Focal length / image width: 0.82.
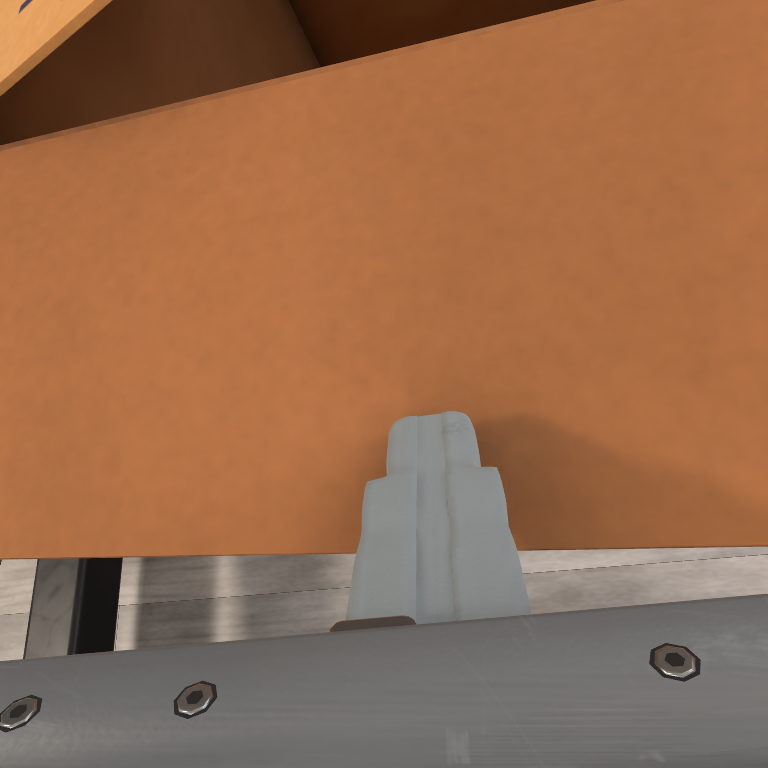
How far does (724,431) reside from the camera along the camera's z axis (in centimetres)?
15.1

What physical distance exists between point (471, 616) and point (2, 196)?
10.24 inches

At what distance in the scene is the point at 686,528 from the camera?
147 millimetres

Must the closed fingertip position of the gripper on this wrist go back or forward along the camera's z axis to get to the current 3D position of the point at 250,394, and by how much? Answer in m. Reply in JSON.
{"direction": "forward", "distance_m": 0.031}

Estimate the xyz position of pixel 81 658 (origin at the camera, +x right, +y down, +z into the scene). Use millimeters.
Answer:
(-37, 34, 78)

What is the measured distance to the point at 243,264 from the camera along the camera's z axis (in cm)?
21.0

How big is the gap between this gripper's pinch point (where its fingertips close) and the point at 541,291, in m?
0.054

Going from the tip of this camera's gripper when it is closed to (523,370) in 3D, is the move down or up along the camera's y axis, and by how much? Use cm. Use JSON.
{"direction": "up", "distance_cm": 2.0}

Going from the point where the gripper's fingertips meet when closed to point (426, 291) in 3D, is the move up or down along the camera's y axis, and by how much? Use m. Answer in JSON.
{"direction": "up", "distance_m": 0.044}

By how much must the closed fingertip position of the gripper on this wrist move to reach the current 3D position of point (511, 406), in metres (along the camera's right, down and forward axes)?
(0.021, -0.011, 0.006)

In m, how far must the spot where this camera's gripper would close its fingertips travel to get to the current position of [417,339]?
0.036

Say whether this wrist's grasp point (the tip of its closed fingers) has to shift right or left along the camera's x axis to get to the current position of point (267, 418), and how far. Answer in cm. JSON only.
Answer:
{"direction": "left", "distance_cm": 4.7}

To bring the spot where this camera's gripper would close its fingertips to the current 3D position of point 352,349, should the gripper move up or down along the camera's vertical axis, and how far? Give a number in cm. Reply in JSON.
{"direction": "up", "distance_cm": 2.7}

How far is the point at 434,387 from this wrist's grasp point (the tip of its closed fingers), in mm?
21

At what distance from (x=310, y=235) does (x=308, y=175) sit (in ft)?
0.078

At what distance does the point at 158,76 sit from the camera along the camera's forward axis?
452 millimetres

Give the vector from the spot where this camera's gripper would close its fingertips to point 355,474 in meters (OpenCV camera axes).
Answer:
(-0.021, 0.008, 0.012)

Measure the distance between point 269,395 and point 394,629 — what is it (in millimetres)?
125

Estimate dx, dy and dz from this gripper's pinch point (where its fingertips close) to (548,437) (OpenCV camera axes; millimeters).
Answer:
(29, -3, 0)

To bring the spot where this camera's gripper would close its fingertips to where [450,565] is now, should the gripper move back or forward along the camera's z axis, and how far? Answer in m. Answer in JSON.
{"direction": "back", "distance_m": 0.059}
